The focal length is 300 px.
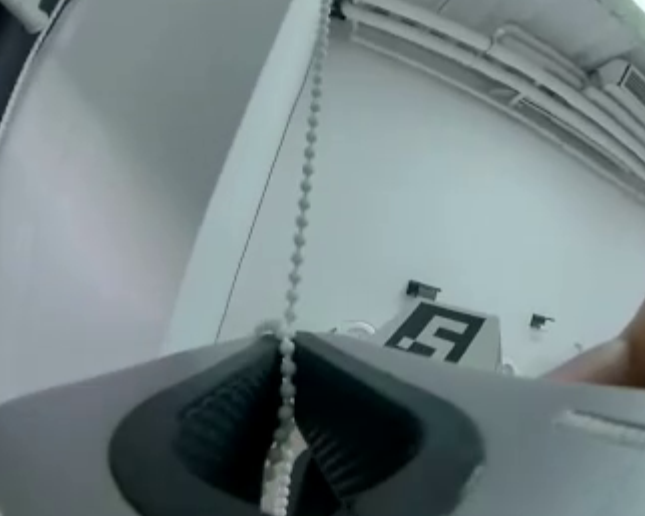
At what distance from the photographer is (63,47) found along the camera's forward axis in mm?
175

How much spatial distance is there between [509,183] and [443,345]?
240.1 cm

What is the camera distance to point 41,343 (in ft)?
0.655

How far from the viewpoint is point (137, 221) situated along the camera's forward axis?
20.6 centimetres

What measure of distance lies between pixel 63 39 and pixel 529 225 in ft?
8.900

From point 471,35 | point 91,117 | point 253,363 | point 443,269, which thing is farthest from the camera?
point 443,269

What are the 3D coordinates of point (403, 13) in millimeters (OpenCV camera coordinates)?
(507, -1352, 1342)

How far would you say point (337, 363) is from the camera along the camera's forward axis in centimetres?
9.3

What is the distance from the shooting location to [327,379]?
96mm

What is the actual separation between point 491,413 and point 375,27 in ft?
7.348

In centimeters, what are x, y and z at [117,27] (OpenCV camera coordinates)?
(-18.6, -20.3, 18.4)

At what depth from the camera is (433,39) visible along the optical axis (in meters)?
1.516

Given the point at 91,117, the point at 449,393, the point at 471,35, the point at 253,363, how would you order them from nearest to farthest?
the point at 449,393, the point at 253,363, the point at 91,117, the point at 471,35

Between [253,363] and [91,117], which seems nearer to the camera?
[253,363]

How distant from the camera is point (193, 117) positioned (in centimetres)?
20.5

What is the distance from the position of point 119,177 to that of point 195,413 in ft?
0.686

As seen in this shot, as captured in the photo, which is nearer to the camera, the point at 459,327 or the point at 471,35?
the point at 459,327

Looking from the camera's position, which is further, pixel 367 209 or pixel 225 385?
pixel 367 209

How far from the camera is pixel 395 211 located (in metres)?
1.916

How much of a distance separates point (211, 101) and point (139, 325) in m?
0.188

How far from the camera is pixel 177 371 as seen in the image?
82 mm

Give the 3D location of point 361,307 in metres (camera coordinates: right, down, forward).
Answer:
(0.242, 0.307, 1.920)

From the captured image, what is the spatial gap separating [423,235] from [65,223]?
6.501ft
